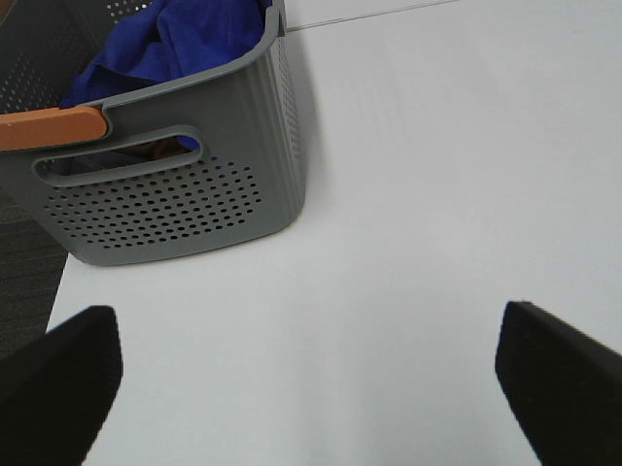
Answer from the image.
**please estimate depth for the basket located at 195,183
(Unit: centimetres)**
38.2 centimetres

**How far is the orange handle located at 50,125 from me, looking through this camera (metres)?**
0.308 metres

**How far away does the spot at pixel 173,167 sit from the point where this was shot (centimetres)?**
35.6 centimetres

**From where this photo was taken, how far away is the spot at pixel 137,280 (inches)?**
17.8 inches

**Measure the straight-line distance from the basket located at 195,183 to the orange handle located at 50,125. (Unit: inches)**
4.3 inches

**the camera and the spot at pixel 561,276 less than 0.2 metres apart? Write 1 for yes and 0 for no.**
0

